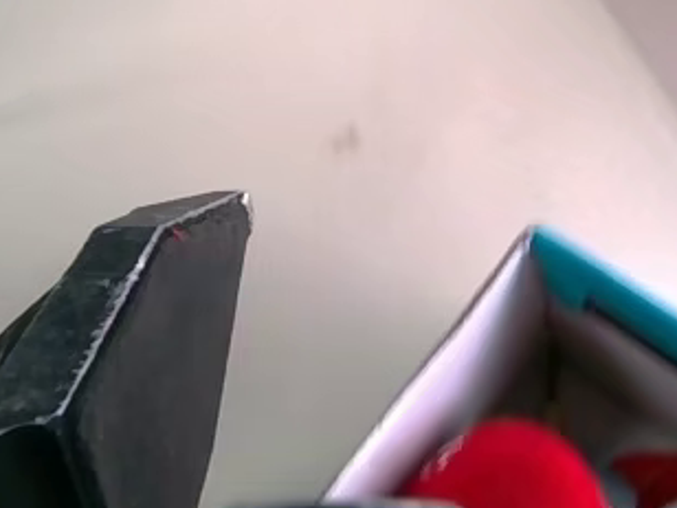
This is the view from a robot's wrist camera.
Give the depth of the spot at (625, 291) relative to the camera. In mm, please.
167 millimeters.
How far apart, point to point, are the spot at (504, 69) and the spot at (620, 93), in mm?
40 millimeters.
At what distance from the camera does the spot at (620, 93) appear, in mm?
272 millimeters.
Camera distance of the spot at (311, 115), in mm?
301 millimeters.
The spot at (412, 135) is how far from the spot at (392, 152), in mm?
9 millimeters.
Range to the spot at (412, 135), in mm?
286 millimeters.
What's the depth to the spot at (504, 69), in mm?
288 millimeters.
